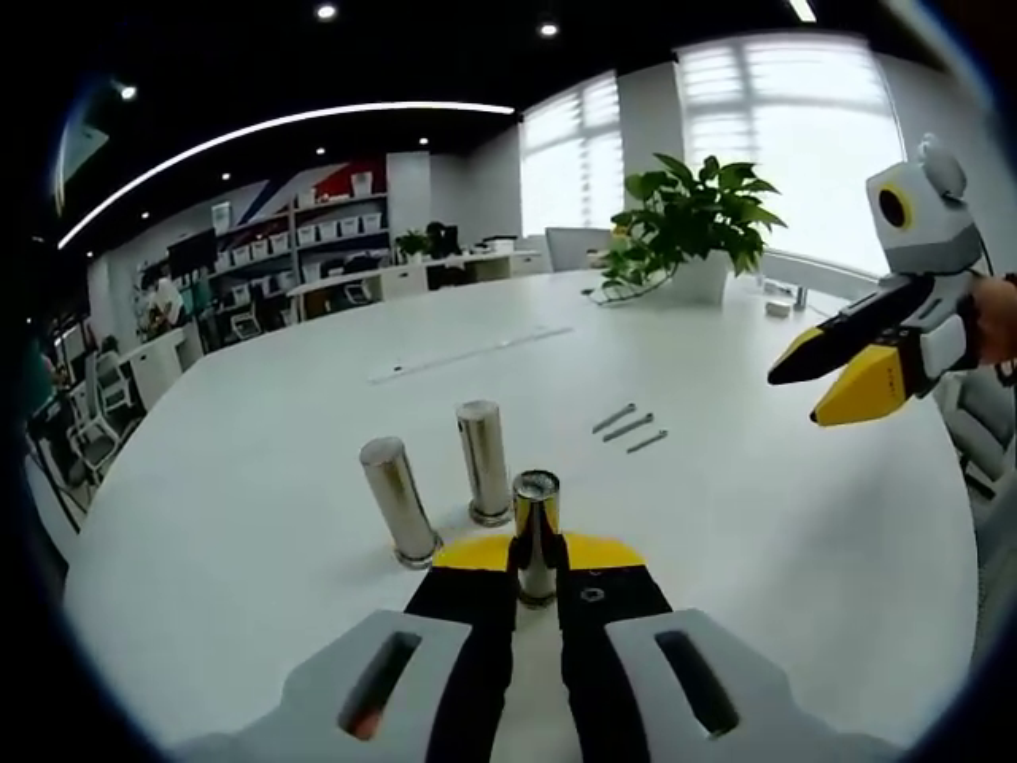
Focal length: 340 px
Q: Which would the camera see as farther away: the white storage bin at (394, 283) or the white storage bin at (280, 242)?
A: the white storage bin at (280, 242)
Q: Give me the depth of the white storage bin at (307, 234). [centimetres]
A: 377.3 cm
